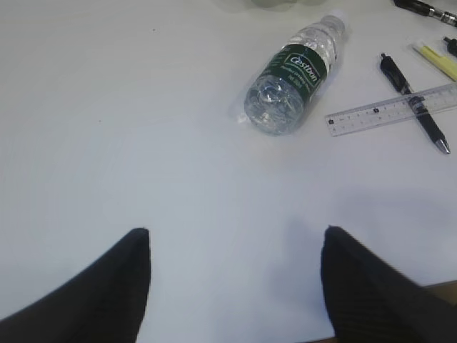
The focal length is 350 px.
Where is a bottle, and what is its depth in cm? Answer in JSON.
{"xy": [278, 98], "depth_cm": 35.5}
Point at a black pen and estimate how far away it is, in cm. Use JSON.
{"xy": [389, 68], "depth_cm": 42.0}
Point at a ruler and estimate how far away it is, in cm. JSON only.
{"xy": [440, 99], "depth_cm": 39.0}
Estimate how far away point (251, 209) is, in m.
0.35
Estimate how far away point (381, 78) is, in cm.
42.2
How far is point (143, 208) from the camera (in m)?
0.36
